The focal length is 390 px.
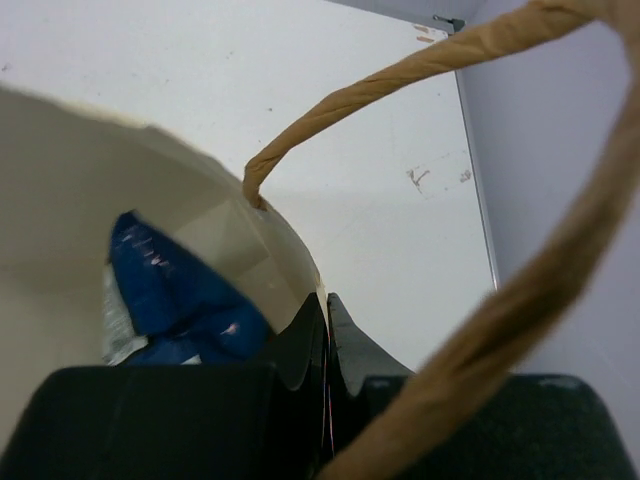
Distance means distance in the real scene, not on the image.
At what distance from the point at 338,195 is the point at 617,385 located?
37.1 cm

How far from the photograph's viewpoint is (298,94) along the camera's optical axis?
0.482 metres

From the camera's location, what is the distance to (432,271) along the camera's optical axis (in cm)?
48.5

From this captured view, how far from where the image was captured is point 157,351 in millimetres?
145

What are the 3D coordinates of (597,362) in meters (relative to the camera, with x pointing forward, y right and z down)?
(0.442, 0.306, 0.132)

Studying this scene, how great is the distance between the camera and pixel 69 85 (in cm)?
38.8

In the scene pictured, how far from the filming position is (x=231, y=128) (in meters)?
0.438

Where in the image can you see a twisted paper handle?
(400, 80)

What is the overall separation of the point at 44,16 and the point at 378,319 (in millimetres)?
472

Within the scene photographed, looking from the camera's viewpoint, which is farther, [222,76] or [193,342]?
[222,76]

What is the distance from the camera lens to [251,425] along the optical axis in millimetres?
32

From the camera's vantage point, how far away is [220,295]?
0.508ft

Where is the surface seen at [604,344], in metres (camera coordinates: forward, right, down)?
(0.435, 0.310, 0.110)

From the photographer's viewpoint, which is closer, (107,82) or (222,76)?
(107,82)

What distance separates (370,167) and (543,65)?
27.3 centimetres

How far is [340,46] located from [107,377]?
0.568 meters

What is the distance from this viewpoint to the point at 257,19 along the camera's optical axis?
0.490 metres

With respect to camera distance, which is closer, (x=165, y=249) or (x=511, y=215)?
(x=165, y=249)
